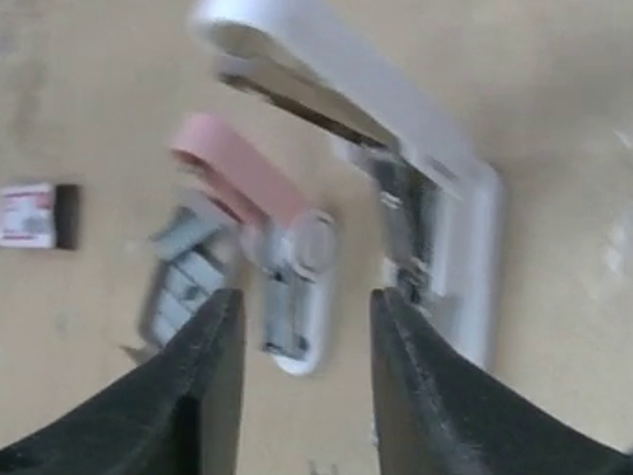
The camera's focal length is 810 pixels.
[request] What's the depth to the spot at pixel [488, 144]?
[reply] roughly 10.7 in
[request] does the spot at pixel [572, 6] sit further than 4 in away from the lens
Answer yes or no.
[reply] yes
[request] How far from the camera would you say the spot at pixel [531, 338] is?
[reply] roughly 10.2 in
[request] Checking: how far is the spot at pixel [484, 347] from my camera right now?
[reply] roughly 10.5 in
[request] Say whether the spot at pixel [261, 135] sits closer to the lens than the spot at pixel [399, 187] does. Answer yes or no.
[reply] no
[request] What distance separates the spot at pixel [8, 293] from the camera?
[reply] roughly 20.4 in
